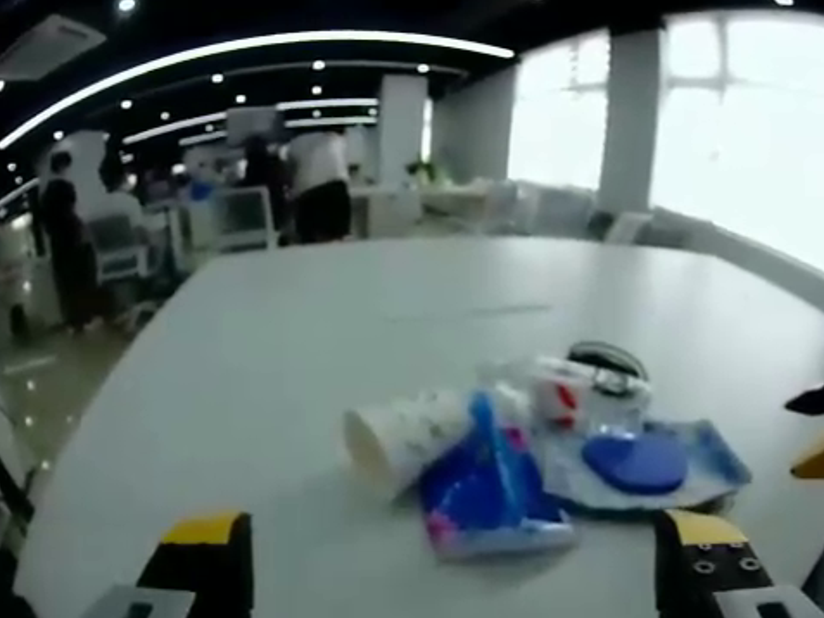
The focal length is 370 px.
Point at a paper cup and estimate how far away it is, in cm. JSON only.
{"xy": [392, 439], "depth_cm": 23.6}
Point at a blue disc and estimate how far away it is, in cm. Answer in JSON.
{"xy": [646, 465], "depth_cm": 28.3}
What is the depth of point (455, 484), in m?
0.257
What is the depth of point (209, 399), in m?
0.345
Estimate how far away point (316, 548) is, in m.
0.218
